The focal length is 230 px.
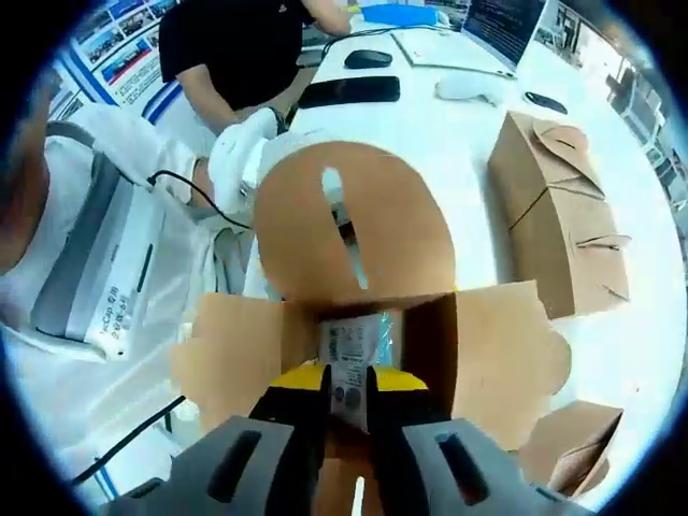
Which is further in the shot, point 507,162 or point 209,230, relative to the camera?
point 209,230

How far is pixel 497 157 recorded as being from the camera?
0.193 meters

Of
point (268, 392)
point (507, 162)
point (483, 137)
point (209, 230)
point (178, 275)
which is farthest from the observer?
point (209, 230)

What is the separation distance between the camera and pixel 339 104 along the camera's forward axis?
0.302m

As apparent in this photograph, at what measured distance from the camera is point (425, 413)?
6.7cm

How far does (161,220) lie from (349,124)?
31.4cm

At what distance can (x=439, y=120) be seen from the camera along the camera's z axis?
0.255 meters

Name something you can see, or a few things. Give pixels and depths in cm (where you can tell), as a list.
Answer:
- closed paper box [559,215]
- keyboard [350,91]: 29.9 cm
- white labelled packet [350,348]
- brown paper box [355,312]

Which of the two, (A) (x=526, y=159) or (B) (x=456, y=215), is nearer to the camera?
(A) (x=526, y=159)

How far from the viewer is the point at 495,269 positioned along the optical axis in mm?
184

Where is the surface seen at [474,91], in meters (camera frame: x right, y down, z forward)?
(0.201, -0.266, 0.244)

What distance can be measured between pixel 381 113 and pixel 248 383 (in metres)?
0.345

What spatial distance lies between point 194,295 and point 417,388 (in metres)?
0.344

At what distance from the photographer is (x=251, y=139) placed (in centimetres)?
9.6

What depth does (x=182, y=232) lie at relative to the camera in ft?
0.958

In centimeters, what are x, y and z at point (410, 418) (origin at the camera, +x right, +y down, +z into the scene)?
(2.2, 5.7, 6.5)

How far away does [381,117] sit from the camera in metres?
0.274

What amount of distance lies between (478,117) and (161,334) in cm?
55.8
